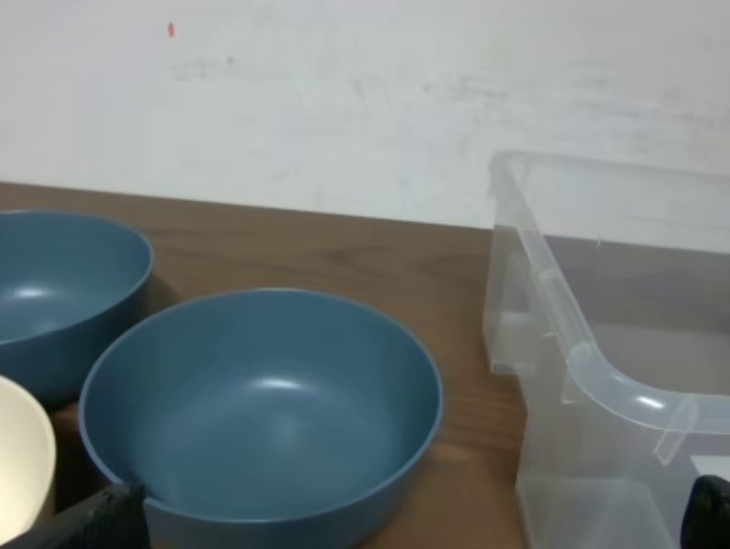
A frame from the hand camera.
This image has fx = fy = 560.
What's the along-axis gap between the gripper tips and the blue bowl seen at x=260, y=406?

About 8.3 inches

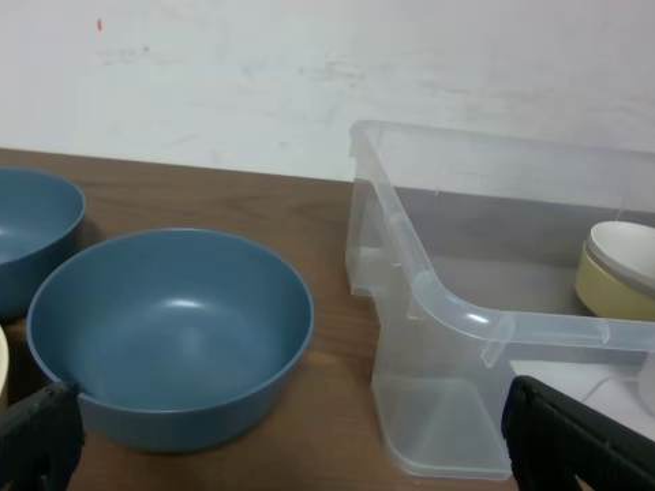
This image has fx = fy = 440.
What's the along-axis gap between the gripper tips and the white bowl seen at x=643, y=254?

About 10.9 inches

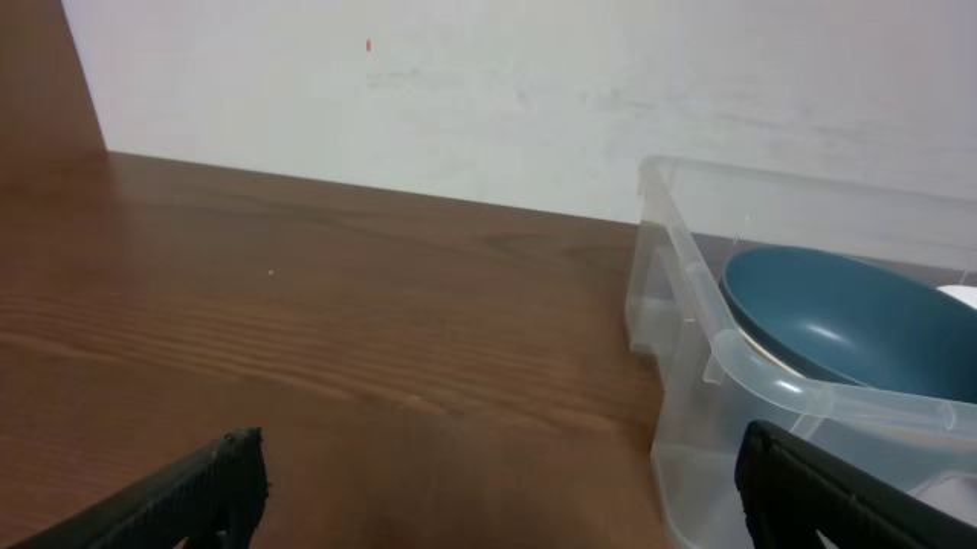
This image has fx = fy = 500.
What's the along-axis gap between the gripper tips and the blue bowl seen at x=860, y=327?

About 9.2 inches

